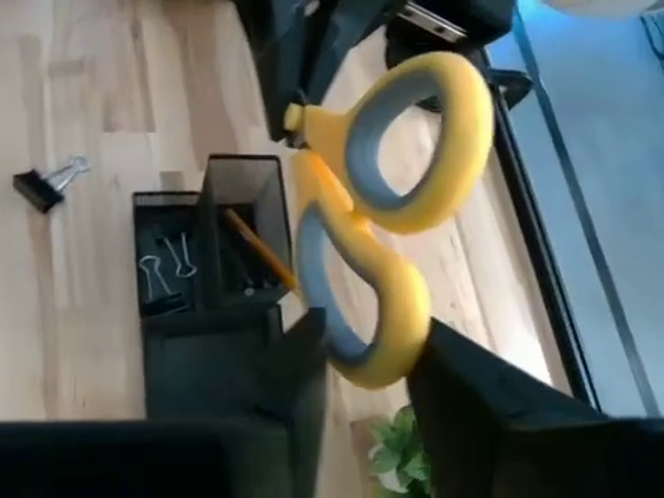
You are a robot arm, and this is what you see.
depth reading for point column 183, row 393:
14.0 in
range to point column 627, row 155:
90.0 in
farther item, point column 228, row 54 vs point column 643, row 242:
Point column 643, row 242
point column 71, row 103 distance from point column 20, row 139:
2.1 in
point column 482, row 252 depth value:
20.4 in
point column 183, row 393 distance from point column 627, row 155:
102.3 in
